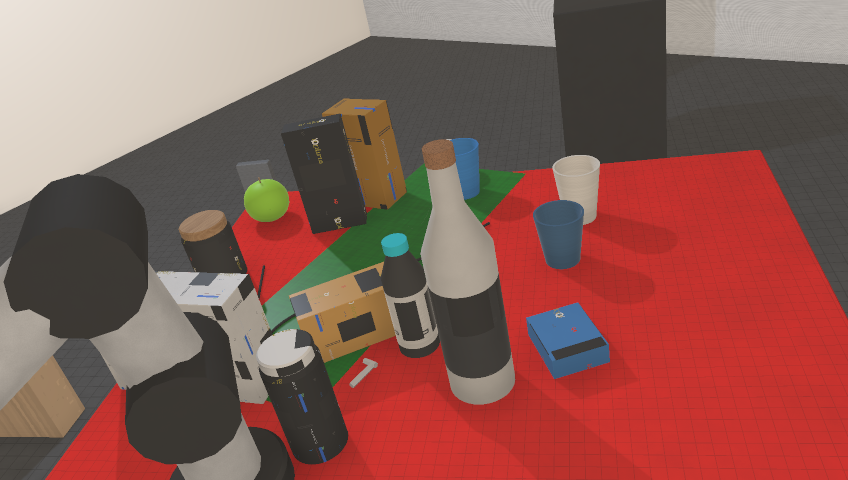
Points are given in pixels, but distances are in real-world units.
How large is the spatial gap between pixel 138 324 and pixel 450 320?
30.2 cm

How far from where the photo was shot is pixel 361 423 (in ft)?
2.603

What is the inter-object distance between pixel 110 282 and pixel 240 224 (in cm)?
74.0

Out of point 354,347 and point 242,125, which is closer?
point 354,347

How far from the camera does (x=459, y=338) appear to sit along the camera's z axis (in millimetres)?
736

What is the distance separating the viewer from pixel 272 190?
3.989 feet

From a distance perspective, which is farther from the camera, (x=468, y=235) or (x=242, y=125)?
(x=242, y=125)

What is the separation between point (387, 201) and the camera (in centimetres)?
120.4

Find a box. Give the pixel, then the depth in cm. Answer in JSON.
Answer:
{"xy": [567, 340], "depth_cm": 80.3}

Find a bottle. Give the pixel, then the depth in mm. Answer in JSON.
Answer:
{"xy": [408, 299], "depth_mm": 822}

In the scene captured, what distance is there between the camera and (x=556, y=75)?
4.030 metres

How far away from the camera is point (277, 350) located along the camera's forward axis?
69.9 cm

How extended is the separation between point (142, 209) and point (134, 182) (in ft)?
11.527

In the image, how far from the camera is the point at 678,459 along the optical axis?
0.675 metres

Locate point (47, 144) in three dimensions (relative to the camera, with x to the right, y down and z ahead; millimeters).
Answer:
(-2108, -535, 3922)

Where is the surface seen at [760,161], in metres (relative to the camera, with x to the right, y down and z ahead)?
(0.535, -0.125, 1.114)

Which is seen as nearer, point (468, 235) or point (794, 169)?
point (468, 235)

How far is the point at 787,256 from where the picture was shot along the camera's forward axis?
90.2 centimetres

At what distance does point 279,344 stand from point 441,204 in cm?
21.7
